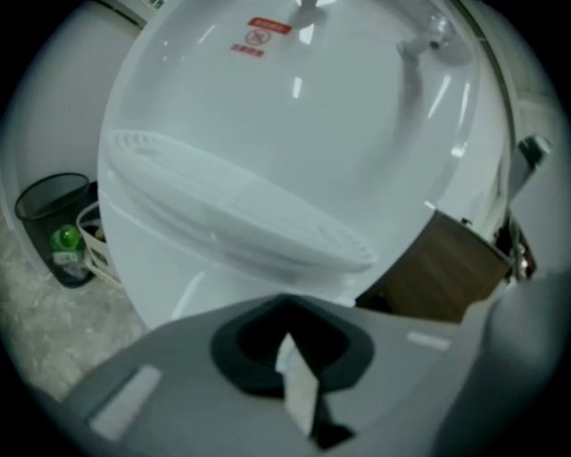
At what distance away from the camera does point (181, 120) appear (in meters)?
0.07

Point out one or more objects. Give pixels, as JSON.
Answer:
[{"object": "white basket", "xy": [92, 246]}, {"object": "cabinet door", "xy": [446, 272]}, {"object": "round black mesh bin", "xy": [45, 201]}]
